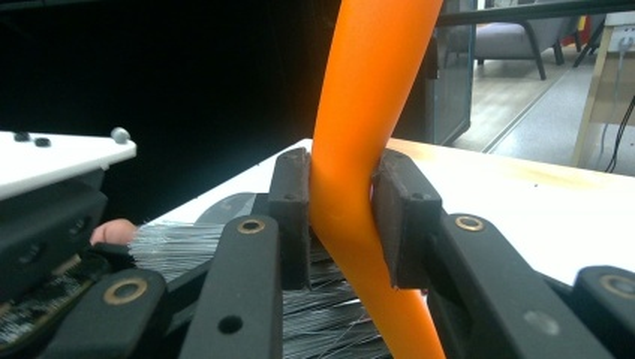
Camera-to-spot at (485, 147) range (feet)? Just the number. 6.3
Camera-to-spot at (542, 36) range (feet)? Just the number. 9.9
Camera-to-spot at (584, 154) range (feet)? Just the number. 4.4
Camera-to-spot at (493, 108) range (feet)? Just the number. 8.1
Camera-to-spot at (420, 172) range (feet)? Just the number. 0.3
